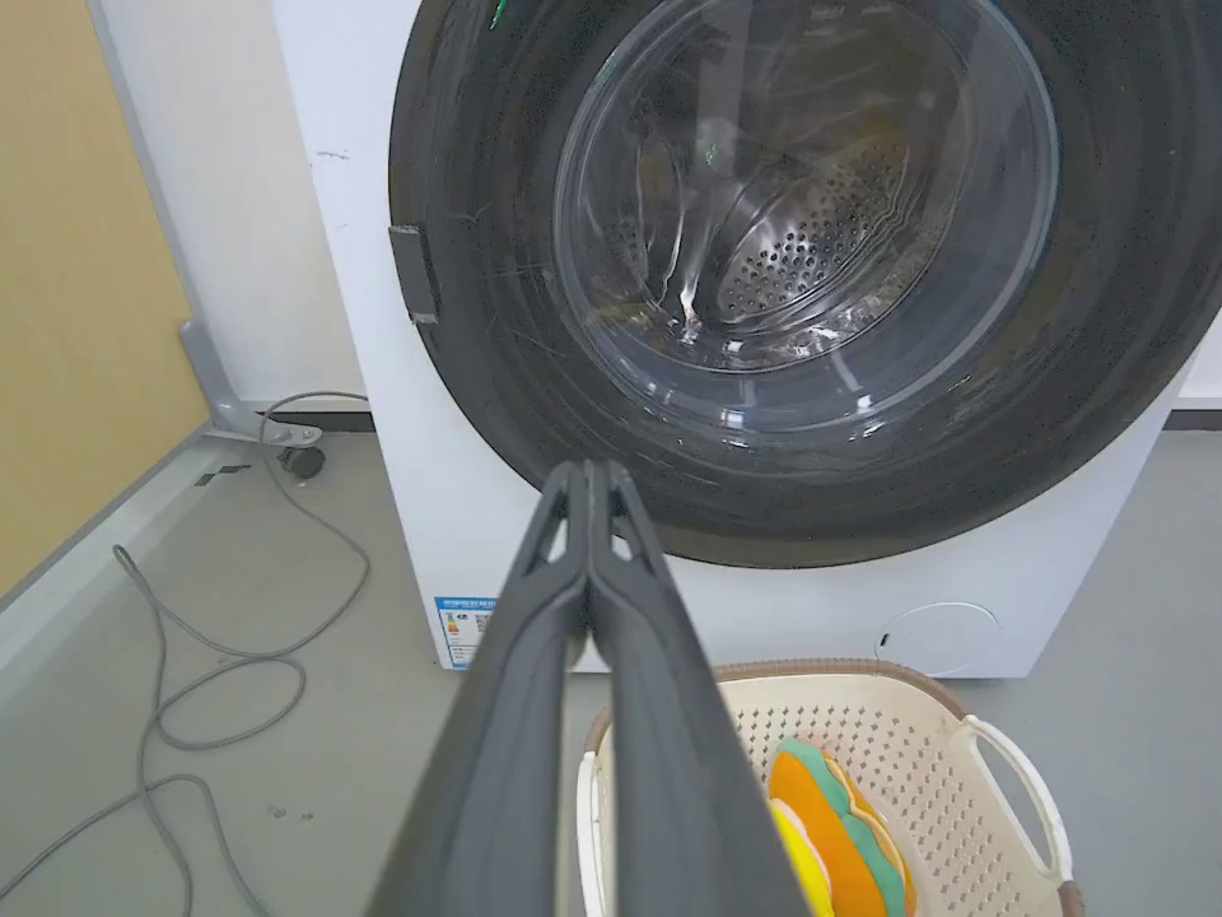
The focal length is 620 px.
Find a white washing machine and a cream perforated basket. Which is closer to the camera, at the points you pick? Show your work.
White washing machine: at (787, 250), depth ≈ 45.7 cm
Cream perforated basket: at (871, 711), depth ≈ 51.9 cm
Compare the depths: 45.7 < 51.9
Answer: white washing machine
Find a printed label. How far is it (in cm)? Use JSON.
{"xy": [463, 613], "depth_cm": 61.5}
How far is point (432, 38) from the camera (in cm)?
32.6
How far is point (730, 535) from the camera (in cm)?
48.5
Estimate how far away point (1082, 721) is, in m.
0.61
